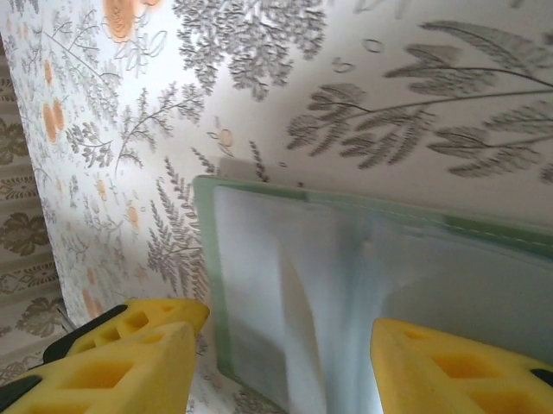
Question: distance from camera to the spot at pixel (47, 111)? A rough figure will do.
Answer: about 0.34 meters

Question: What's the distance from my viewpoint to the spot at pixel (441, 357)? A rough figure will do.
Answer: about 0.07 meters

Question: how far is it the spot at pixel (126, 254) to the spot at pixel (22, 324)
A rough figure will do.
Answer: about 0.42 meters

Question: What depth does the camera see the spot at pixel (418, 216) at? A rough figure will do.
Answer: about 0.09 meters

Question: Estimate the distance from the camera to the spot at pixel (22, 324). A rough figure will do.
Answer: about 0.53 meters

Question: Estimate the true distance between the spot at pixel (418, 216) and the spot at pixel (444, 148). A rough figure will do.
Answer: about 0.02 meters

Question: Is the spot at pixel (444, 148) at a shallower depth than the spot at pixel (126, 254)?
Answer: yes

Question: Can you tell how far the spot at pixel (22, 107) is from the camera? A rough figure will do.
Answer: about 0.42 meters

